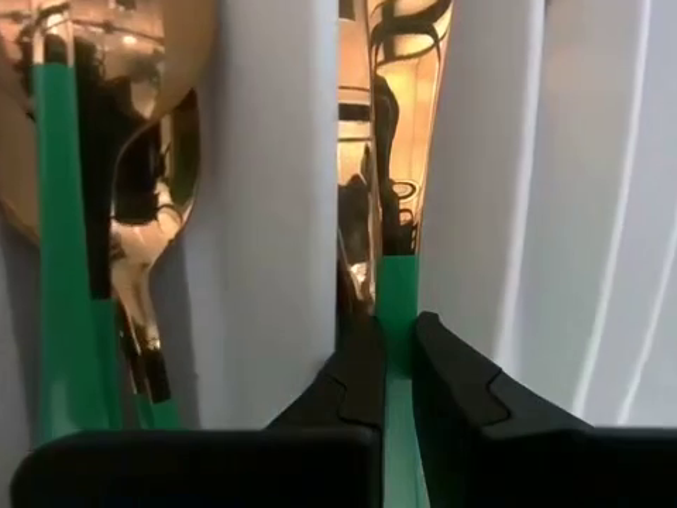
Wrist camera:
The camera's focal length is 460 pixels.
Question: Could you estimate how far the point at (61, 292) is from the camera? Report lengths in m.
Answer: About 0.072 metres.

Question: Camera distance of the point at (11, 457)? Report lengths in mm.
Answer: About 86 millimetres.

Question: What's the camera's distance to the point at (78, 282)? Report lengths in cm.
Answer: About 7.2 centimetres.

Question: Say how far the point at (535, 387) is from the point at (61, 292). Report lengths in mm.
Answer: About 170 millimetres.

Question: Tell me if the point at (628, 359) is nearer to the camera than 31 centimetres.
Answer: Yes.

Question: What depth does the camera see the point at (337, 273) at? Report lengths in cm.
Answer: About 9.5 centimetres.

